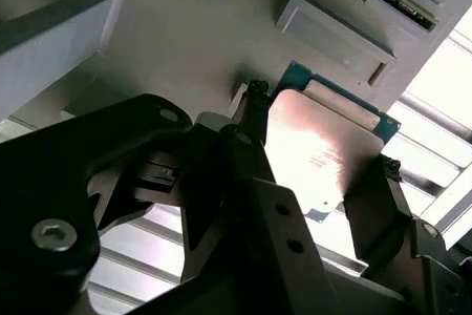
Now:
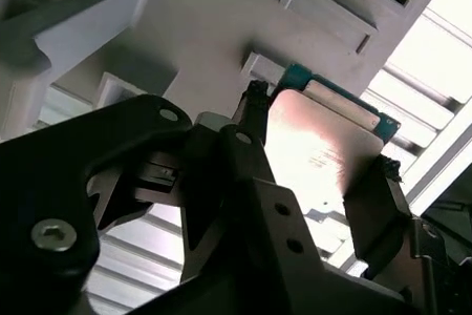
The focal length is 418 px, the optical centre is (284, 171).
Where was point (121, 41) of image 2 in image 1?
[87, 69]
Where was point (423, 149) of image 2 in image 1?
[442, 189]
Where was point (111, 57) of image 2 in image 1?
[77, 86]
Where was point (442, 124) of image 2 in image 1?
[466, 162]
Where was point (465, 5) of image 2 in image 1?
out of view
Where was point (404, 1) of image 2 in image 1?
[429, 25]
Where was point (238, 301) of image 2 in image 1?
on the gripper
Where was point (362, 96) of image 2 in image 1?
hidden
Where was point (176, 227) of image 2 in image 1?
[161, 270]
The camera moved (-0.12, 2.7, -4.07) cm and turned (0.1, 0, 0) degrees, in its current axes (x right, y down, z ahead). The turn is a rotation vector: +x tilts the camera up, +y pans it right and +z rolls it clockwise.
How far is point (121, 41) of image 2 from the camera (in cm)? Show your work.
In image 1: (87, 69)
Lens distortion: small
Without the rotation = (87, 69) rotated by (-0.1, 0, 0) degrees = (87, 70)
Shift in x = 87 - 121 = -34 px
Pixels from centre = 87 - 284 = -197 px
Depth = (focal length * move right - pixels from centre * move ahead) / shift = (418 * (-0.12) - (-197) * (-4.07)) / (-34) = (-50.16 - 801.79) / (-34) = -851.95 / (-34) = 25.1 cm
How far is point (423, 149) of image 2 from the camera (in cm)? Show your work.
In image 1: (442, 189)
Lens distortion: small
Without the rotation = (442, 189) rotated by (-0.1, 0, 0) degrees = (442, 190)
Shift in y = 190 - 149 = 41 px
Pixels from centre = 190 - 171 = 19 px
Depth = (focal length * move down - pixels from centre * move ahead) / shift = (418 * 2.7 - 19 * (-4.07)) / 41 = (1128.6 - (-77.33)) / 41 = 1205.93 / 41 = 29.4 cm
